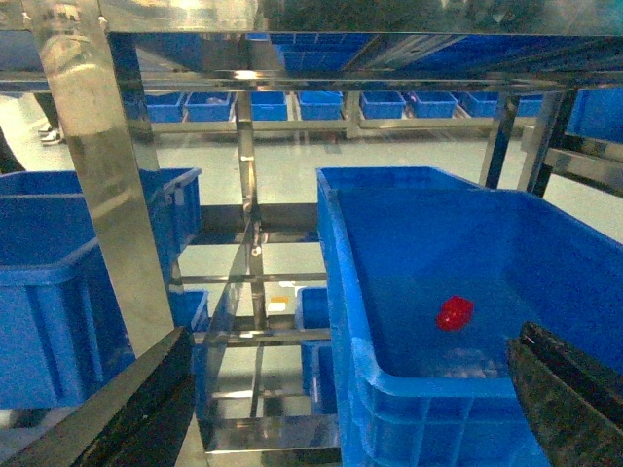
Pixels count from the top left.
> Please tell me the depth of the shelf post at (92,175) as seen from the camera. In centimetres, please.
23.5 centimetres
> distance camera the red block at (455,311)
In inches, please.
22.0 inches
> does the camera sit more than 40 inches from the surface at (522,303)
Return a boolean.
False
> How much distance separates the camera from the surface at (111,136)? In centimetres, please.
22.4 centimetres
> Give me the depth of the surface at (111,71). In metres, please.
0.205 metres
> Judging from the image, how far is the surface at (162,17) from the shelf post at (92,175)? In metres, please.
0.100 metres
